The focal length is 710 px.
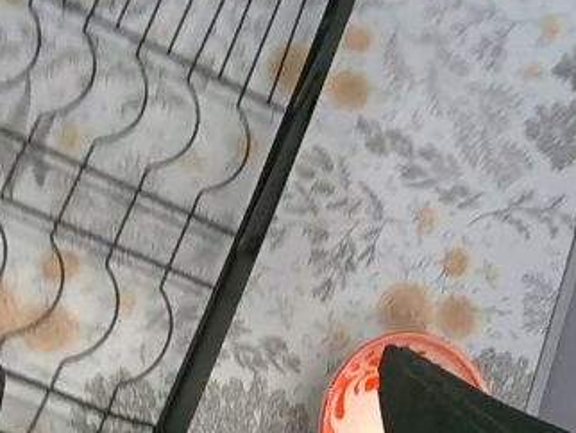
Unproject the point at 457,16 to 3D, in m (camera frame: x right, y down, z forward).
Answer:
(0.124, -0.148, 0.558)

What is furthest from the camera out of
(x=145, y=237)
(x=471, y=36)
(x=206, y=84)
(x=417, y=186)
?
(x=471, y=36)

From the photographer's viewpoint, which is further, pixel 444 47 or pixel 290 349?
pixel 444 47

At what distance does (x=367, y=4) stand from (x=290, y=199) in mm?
160

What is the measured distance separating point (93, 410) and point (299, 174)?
0.206m

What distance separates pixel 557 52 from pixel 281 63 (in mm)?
232

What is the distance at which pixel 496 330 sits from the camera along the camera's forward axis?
0.517 metres

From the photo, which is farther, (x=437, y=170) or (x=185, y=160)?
(x=437, y=170)

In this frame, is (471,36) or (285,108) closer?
(285,108)

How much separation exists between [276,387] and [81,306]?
5.32 inches

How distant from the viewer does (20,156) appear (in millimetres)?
419

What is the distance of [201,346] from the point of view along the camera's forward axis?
1.338 feet

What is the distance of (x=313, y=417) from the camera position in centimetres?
45.6

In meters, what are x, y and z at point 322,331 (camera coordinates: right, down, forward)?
(0.022, 0.077, 0.470)

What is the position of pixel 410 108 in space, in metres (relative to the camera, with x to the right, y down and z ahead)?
(0.086, -0.077, 0.527)

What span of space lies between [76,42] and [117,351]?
19.9 centimetres

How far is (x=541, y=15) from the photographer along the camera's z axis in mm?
587

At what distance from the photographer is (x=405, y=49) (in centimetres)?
53.5

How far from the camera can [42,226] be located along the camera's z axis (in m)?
0.416

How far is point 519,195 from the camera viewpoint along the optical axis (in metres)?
0.547

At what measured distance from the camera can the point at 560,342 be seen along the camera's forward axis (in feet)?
1.775

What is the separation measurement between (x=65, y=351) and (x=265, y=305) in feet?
0.432

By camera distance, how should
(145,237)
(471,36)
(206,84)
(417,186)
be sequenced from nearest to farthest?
1. (145,237)
2. (206,84)
3. (417,186)
4. (471,36)
